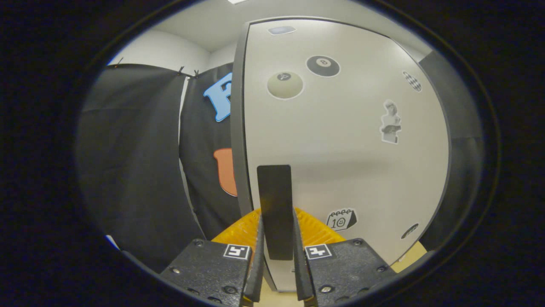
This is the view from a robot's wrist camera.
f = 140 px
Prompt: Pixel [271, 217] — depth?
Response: Maybe 129 mm.

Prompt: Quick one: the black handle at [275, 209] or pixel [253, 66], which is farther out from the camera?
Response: The more distant is pixel [253, 66].

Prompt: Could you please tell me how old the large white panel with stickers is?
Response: Sorry, the photo can't show that.

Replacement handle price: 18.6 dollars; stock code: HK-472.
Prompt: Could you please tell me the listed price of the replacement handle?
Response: The replacement handle is listed at 18.6 dollars.

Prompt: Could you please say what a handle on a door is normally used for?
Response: It is normally used for pulling or pushing the door open and closed.

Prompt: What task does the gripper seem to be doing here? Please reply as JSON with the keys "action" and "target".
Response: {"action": "gripping or reaching for", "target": "black handle on a white panel"}

